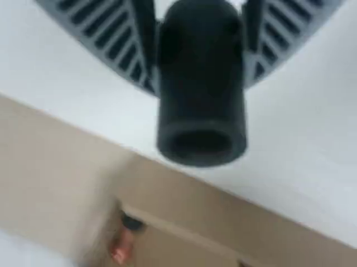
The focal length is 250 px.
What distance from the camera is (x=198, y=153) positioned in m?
0.122

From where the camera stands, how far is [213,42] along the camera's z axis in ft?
0.369

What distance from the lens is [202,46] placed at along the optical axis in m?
0.112

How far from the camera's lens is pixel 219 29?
0.115 meters

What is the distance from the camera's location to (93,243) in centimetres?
22.8

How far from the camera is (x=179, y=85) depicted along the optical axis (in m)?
0.109

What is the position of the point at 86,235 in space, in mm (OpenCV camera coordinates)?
(-90, 94, 231)

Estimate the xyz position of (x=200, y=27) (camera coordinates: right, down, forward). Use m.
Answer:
(0.007, -0.049, 0.116)

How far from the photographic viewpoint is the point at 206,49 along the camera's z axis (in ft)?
0.365

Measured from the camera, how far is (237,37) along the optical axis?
118 millimetres

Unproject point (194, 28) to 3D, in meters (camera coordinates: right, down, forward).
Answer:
(0.005, -0.049, 0.116)

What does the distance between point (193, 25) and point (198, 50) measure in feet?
0.047

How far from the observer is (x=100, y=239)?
0.765ft
